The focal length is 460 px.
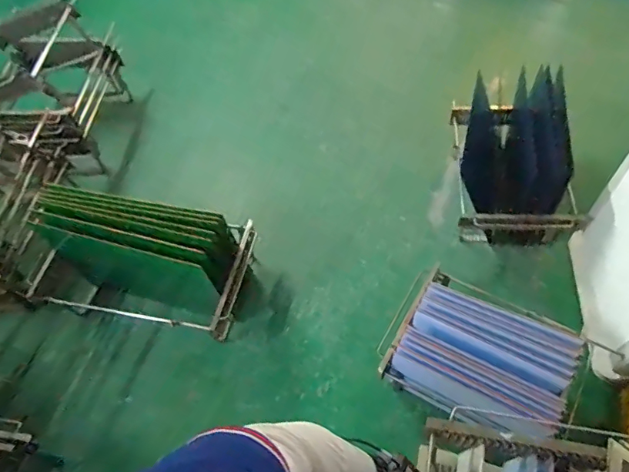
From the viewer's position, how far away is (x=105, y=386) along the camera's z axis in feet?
5.38

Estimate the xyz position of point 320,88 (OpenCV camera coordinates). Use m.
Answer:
(0.042, -0.703, 2.267)

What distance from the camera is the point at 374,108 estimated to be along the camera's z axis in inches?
87.18

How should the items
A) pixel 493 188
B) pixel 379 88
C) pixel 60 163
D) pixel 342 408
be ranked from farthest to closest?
1. pixel 379 88
2. pixel 60 163
3. pixel 493 188
4. pixel 342 408

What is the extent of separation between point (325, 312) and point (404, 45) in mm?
1480

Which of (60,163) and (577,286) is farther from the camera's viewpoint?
(60,163)

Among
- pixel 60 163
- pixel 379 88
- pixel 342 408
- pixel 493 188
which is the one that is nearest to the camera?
pixel 342 408

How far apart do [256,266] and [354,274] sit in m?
0.36

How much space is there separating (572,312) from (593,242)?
0.26m

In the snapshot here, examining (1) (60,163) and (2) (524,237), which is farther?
(1) (60,163)

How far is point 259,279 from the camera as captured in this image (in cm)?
169.0

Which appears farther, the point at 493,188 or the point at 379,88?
the point at 379,88

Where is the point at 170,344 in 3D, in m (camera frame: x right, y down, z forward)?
(-0.508, 0.394, 1.671)

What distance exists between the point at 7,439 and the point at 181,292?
669 mm

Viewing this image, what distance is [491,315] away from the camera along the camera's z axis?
126.8cm

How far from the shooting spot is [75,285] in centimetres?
175.1

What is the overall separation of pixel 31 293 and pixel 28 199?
35.3 cm

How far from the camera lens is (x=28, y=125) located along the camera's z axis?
1.74 metres

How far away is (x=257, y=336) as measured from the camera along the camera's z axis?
1.63m

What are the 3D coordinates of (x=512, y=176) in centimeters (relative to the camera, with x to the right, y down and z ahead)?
(70.2, -20.7, 157.3)

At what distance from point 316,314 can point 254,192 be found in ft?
2.68

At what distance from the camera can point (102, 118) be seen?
2.08m

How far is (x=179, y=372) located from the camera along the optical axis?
1.63 m
